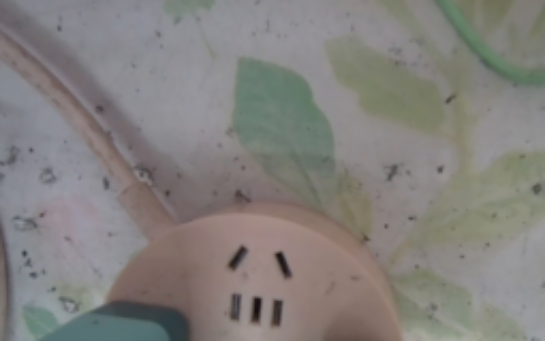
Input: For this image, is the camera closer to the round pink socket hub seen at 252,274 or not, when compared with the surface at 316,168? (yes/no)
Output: Yes
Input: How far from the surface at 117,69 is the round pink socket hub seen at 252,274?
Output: ~8.5 cm
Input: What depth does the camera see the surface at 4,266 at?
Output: Somewhere near 16.2 cm.
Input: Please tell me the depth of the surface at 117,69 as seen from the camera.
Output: Close to 15.1 cm.
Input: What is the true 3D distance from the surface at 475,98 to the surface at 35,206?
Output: About 16.4 cm.
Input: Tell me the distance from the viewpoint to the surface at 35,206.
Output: About 16.0 cm from the camera.
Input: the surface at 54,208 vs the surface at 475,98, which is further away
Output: The surface at 54,208 lies farther out.
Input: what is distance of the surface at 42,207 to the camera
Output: Close to 15.9 cm.
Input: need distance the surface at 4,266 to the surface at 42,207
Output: ~2.7 cm
